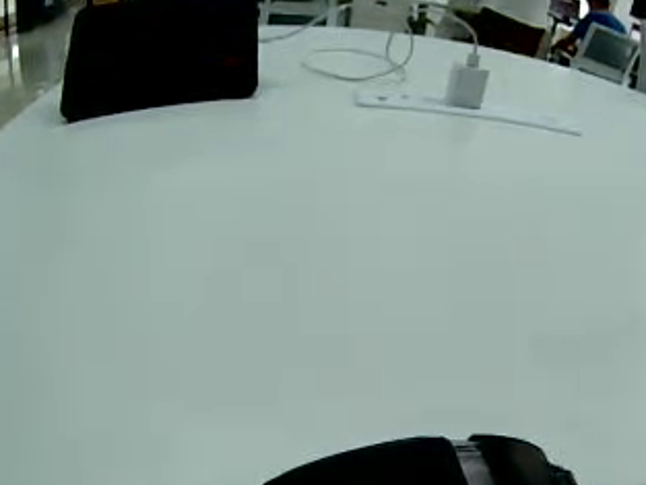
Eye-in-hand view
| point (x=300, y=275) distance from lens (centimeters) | 23.0 |
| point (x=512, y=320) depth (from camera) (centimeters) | 20.9 |
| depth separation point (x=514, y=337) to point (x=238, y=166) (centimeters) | 13.2 |
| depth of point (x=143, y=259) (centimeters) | 23.7 |
